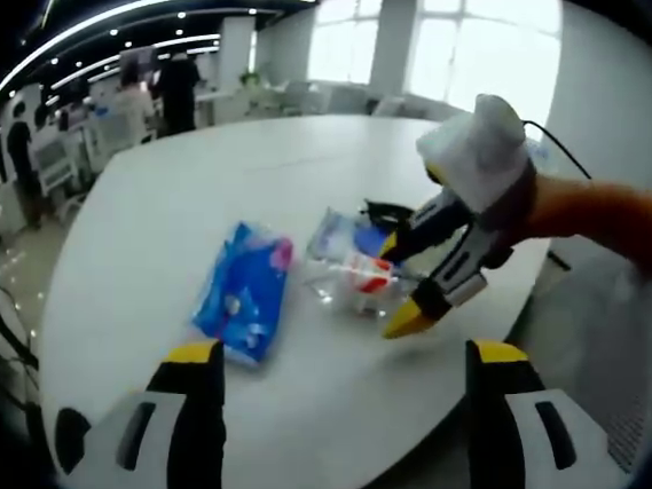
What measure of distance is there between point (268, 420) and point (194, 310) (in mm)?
144

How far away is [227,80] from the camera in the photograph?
4203 mm

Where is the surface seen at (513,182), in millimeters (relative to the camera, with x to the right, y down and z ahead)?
(120, -40, 119)

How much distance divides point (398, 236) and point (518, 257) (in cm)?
30.6

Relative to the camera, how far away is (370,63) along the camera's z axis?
2.653 m

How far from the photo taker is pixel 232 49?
377.7cm

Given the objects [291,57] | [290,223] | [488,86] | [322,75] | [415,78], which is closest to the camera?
[290,223]

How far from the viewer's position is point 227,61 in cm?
391.3

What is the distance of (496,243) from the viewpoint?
0.141 meters

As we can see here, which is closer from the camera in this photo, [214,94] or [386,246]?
[386,246]

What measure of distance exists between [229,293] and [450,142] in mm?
218

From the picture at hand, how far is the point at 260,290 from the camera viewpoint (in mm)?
224

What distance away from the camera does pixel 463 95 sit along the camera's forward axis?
6.260 ft

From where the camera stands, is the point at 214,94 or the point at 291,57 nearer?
the point at 214,94

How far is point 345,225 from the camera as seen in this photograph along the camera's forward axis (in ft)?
1.201

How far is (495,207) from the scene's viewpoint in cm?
13.1

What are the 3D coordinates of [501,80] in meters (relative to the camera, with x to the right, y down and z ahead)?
(1.660, -1.597, 1.480)

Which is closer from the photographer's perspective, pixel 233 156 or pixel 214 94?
pixel 233 156

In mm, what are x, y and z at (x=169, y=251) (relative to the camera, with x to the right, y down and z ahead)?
(-231, 11, 304)

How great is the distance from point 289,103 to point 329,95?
671 millimetres

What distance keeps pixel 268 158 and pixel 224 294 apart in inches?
19.00

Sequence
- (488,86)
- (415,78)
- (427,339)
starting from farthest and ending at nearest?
(415,78) → (488,86) → (427,339)

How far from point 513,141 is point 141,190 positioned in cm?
65.2
